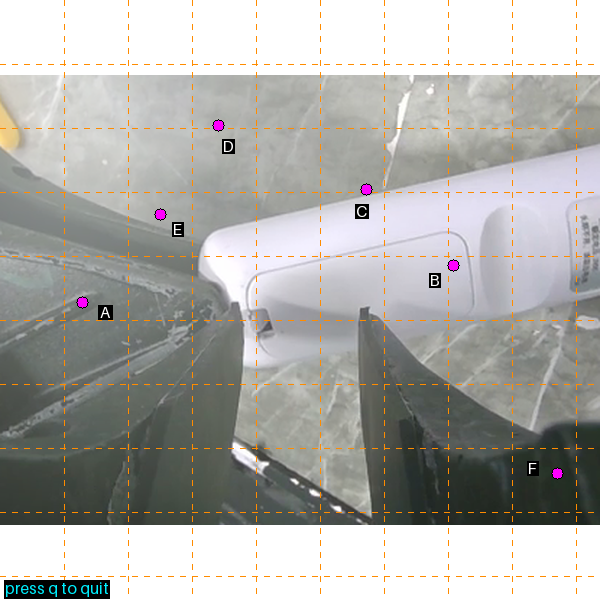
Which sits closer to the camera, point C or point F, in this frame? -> point F
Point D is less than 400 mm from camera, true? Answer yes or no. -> yes
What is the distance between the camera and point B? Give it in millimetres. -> 149
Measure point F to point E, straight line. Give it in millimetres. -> 266
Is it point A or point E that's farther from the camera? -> point E
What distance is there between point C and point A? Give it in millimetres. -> 113
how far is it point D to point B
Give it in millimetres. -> 139
